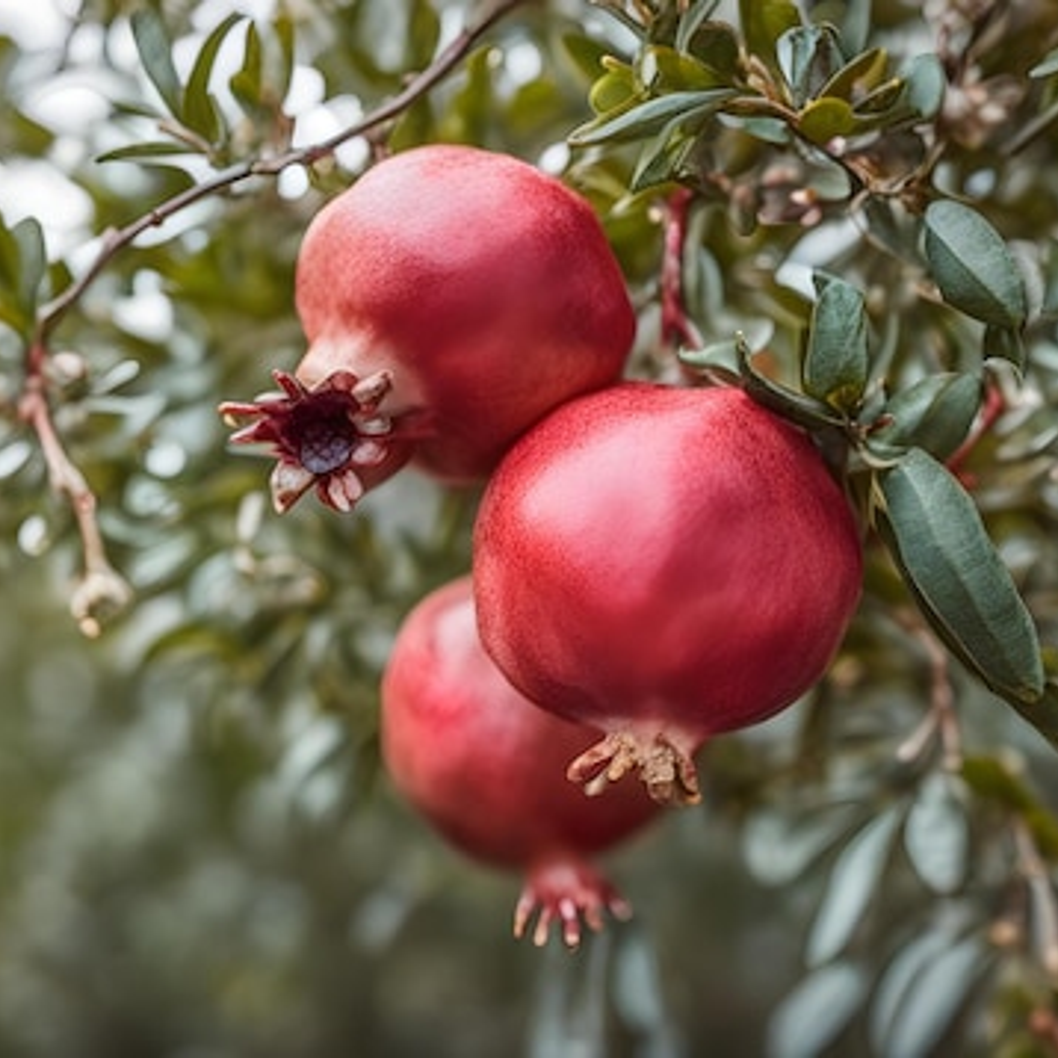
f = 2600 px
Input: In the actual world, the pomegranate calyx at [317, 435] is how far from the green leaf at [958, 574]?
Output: ~14.1 cm
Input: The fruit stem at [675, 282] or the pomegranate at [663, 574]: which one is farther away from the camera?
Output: The fruit stem
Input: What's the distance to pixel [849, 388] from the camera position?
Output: ~56.4 cm
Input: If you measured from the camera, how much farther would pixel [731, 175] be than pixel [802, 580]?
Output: ~9.5 cm
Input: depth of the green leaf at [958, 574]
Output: ~53.9 cm
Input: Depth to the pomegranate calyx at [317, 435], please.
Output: ~57.8 cm
